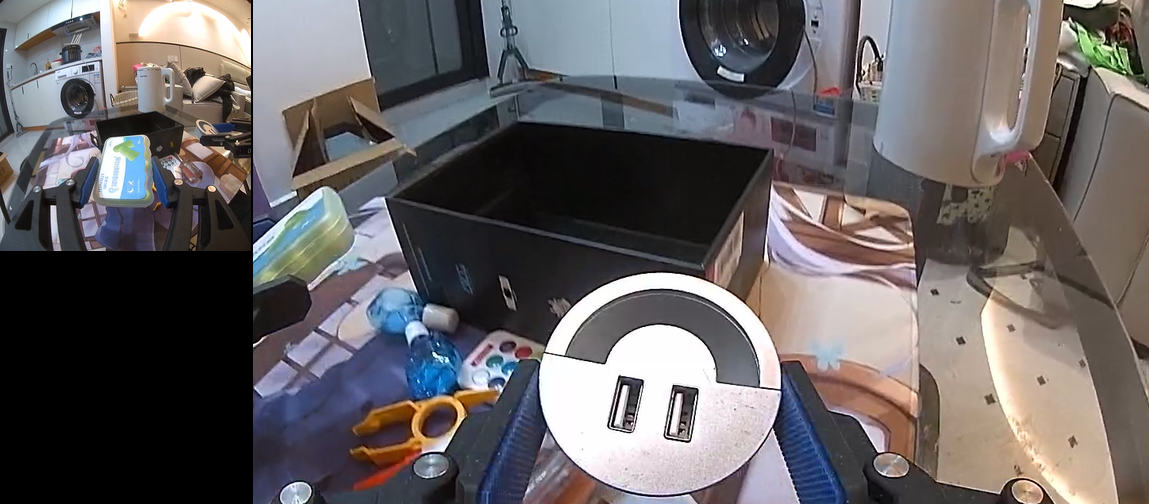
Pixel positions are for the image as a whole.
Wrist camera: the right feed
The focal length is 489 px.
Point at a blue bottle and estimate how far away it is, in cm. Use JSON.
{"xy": [431, 361], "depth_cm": 21.0}
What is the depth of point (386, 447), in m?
0.184
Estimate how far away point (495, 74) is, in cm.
228.7
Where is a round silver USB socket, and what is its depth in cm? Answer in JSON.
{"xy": [658, 387], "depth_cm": 10.9}
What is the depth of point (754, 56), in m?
1.318
